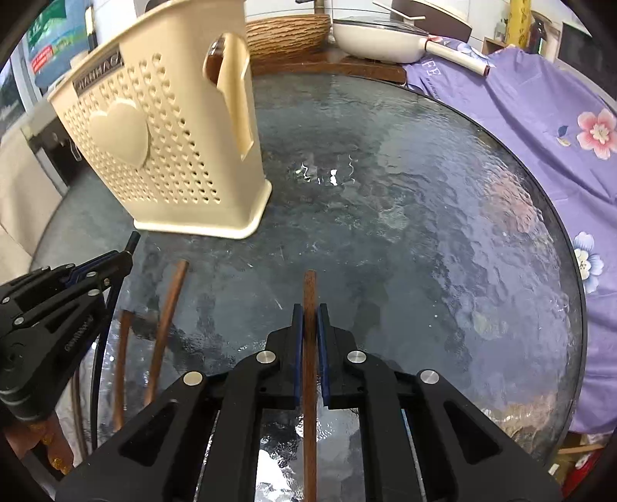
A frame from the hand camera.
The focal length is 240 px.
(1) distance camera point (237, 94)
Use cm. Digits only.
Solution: 11.6
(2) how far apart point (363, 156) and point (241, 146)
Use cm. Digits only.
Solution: 13.1
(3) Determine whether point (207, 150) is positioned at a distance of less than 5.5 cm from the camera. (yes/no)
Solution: no
